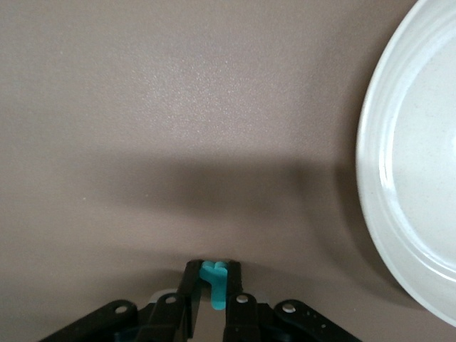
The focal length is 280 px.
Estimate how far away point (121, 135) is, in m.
0.148
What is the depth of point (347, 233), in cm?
15.6
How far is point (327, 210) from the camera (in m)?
0.155
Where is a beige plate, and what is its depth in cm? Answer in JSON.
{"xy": [413, 178], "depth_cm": 14.9}
